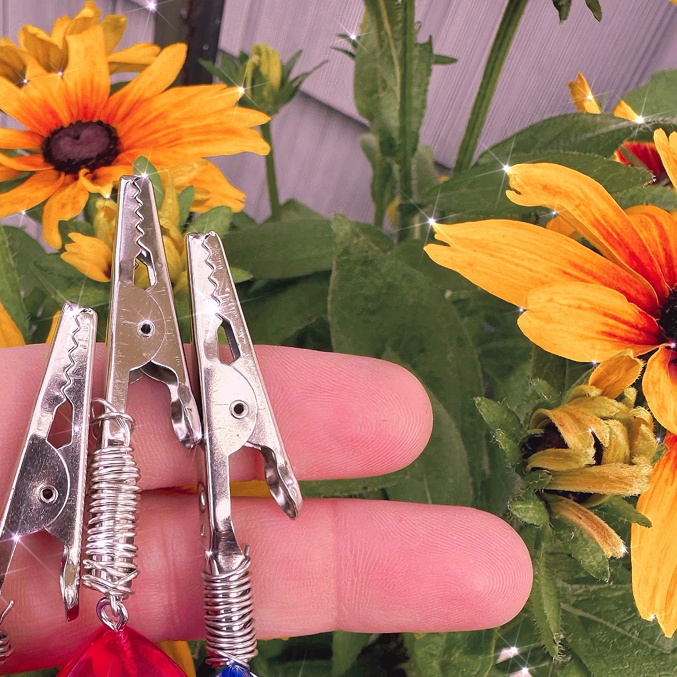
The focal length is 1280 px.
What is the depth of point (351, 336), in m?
0.152
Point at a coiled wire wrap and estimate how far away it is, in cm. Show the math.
Location: (113, 520)
Opposite edges: (108, 401), (110, 626)
Size in pixels = sqrt((110 - 108)**2 + (626 - 401)**2) = 225 px
Physical size ~ 2.6 cm
Distance = focal length * physical size / size in pixels = 1280 * 2.6 / 225 = 14.8 cm
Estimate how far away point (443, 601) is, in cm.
15.0
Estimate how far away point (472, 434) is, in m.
0.157
